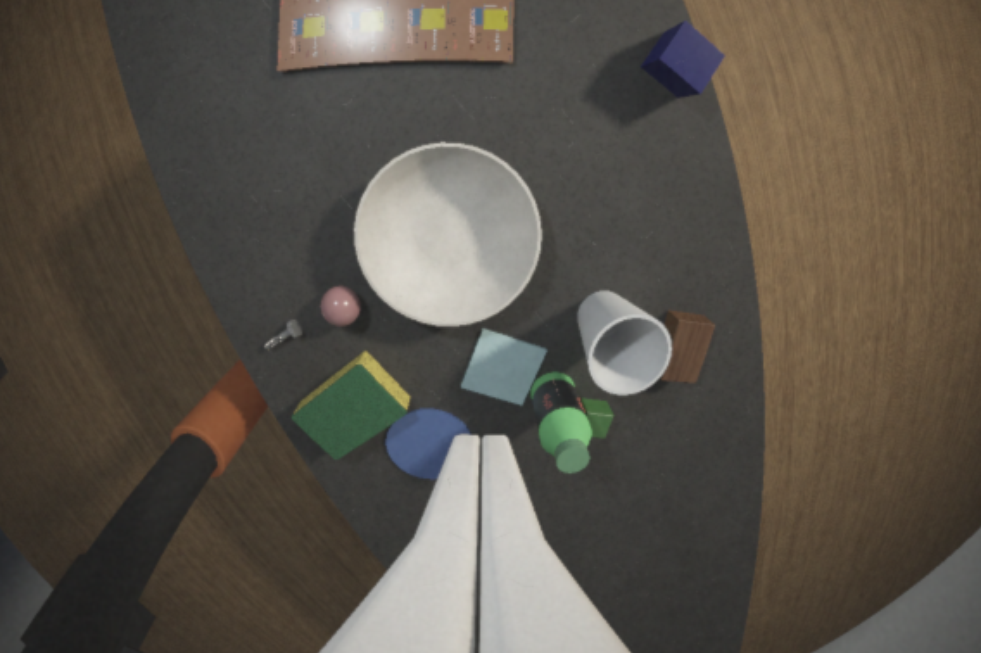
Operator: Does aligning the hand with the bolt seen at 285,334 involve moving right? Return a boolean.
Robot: false
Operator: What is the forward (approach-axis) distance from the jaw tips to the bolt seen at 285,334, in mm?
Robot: About 319 millimeters along the axis.
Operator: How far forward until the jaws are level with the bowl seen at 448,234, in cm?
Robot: 33.4 centimeters forward.
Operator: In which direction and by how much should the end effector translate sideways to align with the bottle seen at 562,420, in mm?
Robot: 75 millimeters to the right, roughly.
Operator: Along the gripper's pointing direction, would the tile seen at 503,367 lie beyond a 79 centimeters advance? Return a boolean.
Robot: false
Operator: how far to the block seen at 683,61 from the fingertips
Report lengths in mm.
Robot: Close to 377 millimeters.
